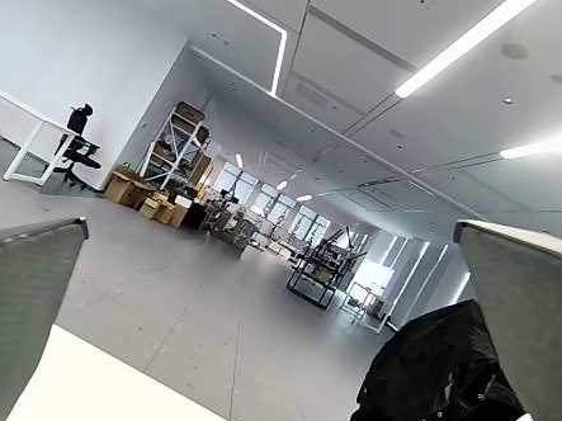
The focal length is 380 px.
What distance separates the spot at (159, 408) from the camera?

40.2 centimeters.

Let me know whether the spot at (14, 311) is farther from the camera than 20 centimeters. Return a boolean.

False

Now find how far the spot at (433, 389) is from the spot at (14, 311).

105.4 centimeters.

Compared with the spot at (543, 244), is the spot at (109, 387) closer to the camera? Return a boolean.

False

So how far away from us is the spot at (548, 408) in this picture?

6.6 centimeters.

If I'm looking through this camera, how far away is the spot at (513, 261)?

7.3 centimeters.

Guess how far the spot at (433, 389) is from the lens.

94.6 centimeters.

